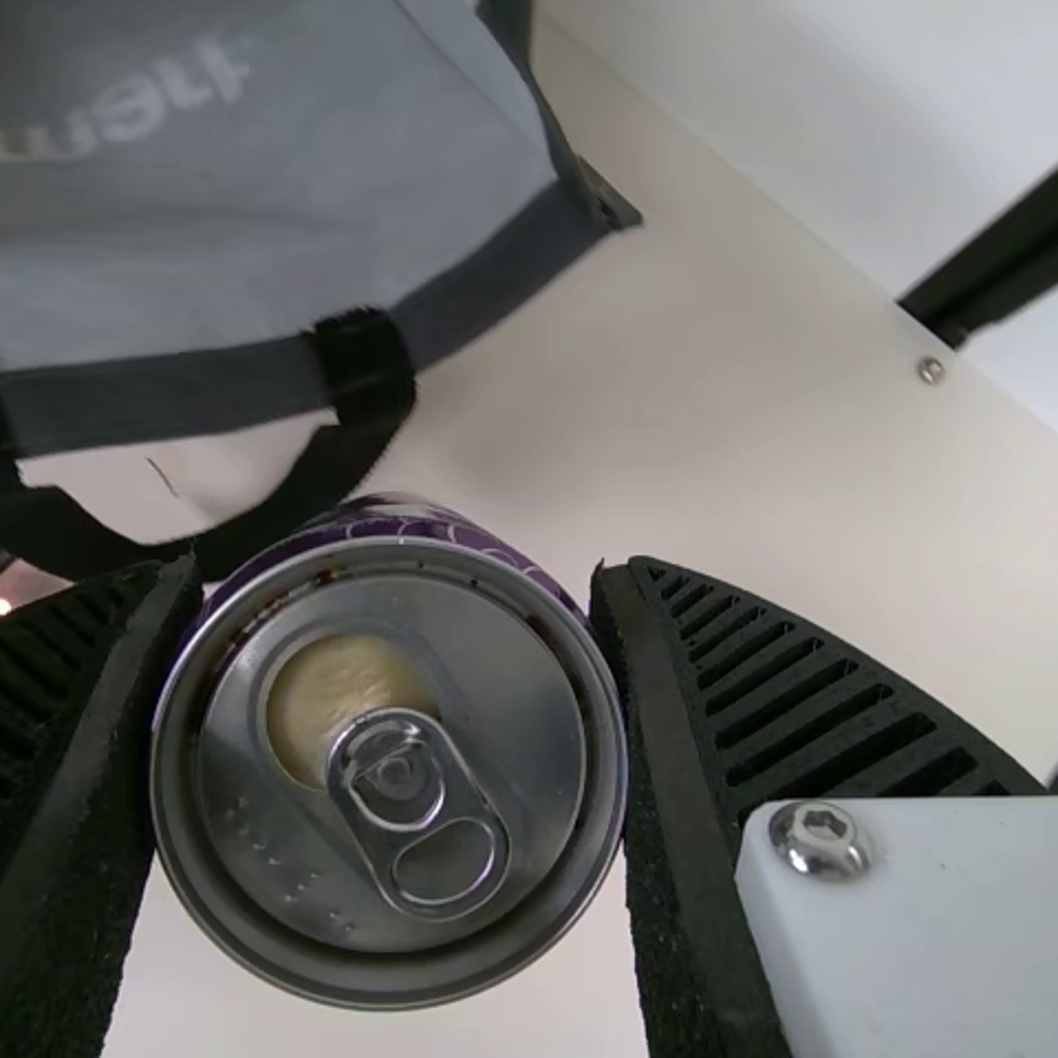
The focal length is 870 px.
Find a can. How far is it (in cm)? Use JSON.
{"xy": [389, 750], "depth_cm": 9.5}
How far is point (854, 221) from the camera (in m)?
0.427
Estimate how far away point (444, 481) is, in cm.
40.6
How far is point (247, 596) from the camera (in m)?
0.098
